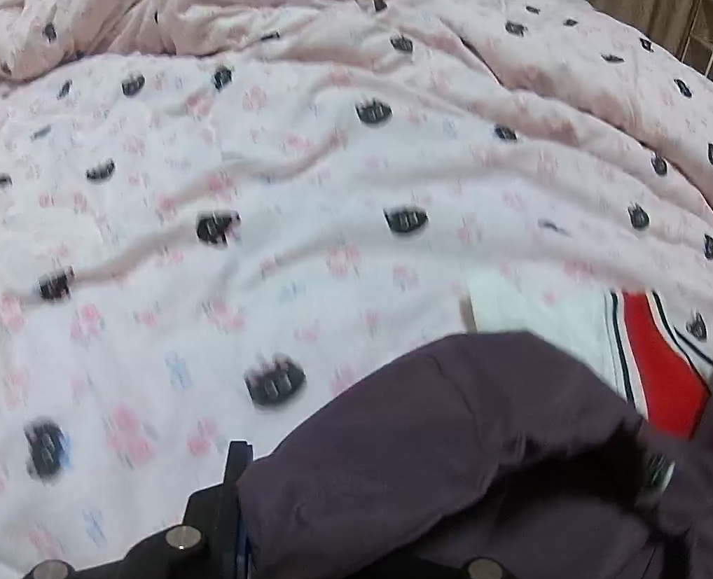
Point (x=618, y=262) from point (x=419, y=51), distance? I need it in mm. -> 314 millimeters
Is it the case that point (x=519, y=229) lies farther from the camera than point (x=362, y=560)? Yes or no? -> yes
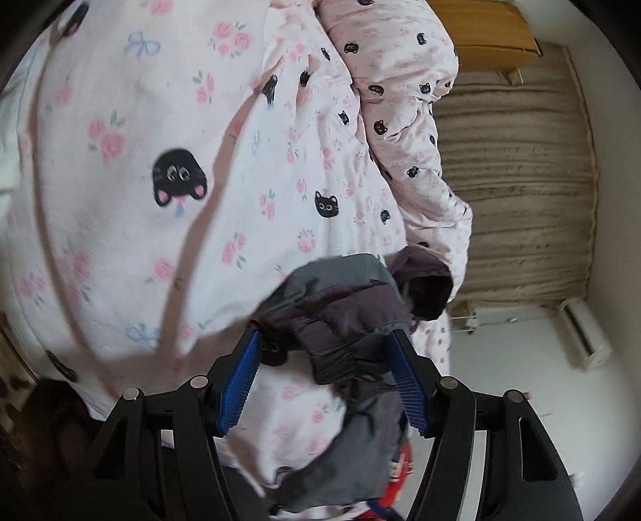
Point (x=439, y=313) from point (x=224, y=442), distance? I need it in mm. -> 522 millimeters
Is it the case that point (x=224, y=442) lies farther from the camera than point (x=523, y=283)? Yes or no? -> no
